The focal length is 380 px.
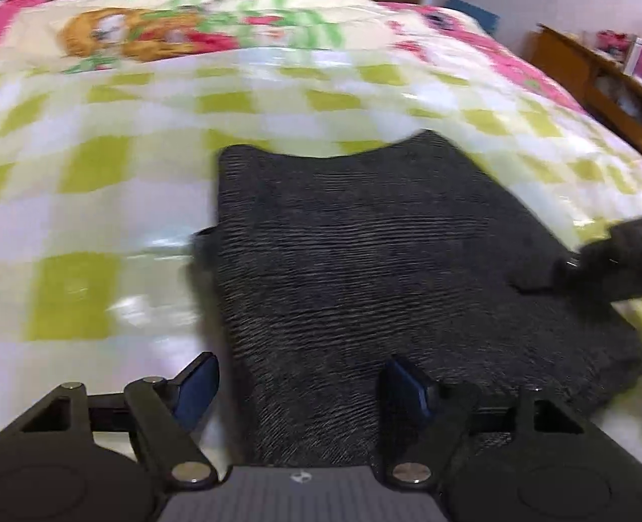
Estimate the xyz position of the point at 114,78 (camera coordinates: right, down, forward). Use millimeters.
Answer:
(-251, -228, 373)

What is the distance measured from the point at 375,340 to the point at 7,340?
7.18 inches

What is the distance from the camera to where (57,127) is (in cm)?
25.1

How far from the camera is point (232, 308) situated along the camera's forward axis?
0.508 feet

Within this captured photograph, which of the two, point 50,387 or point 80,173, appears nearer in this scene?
point 50,387

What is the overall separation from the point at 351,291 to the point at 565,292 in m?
0.147

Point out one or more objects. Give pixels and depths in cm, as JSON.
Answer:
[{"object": "cartoon-print quilt", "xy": [157, 28], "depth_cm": 47.2}]

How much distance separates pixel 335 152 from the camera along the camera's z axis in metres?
0.297

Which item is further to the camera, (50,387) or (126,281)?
(126,281)

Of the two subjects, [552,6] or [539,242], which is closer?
[539,242]

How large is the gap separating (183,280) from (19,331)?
95 mm

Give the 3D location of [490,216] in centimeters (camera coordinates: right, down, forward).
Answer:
(11.8, -3.1, 24.2)

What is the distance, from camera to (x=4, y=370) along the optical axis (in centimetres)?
12.8

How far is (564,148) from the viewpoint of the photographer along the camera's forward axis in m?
0.432

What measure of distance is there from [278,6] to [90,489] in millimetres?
933

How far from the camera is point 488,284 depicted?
0.194m

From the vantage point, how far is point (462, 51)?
0.656 m

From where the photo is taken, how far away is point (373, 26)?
620mm
